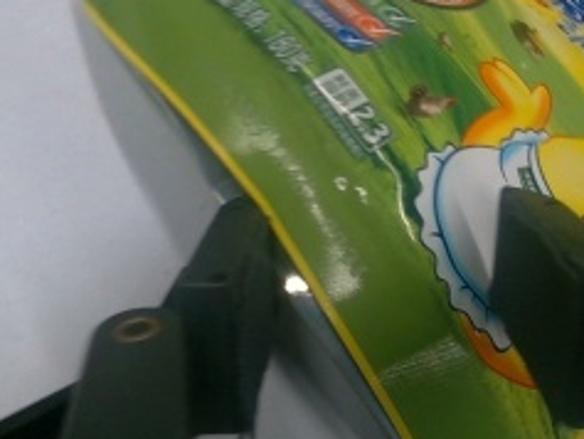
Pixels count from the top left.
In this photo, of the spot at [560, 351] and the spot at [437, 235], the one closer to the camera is the spot at [560, 351].
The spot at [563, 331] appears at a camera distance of 6.9 centimeters.
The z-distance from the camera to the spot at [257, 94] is 10.1 centimeters.
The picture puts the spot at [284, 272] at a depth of 9.5 centimeters.
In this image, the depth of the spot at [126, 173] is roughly 11.3 centimeters.
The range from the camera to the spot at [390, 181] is 10.0 centimeters.
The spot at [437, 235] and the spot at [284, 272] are 2.9 centimeters apart.
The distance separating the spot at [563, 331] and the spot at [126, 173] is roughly 8.6 centimeters.
